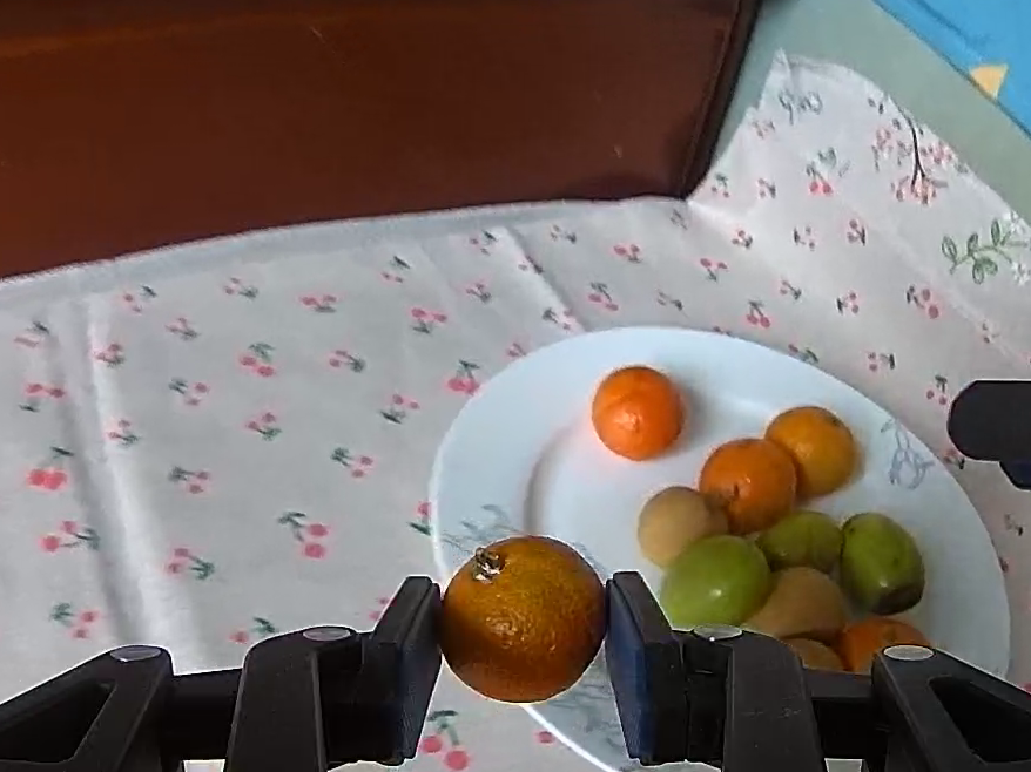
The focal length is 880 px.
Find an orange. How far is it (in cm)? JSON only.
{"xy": [525, 614], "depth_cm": 13.8}
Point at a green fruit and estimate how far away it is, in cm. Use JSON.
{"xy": [720, 577], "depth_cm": 23.9}
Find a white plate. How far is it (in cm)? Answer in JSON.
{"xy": [525, 461], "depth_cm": 29.2}
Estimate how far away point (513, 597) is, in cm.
14.0
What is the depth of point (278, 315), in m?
0.330
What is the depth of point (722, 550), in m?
0.242
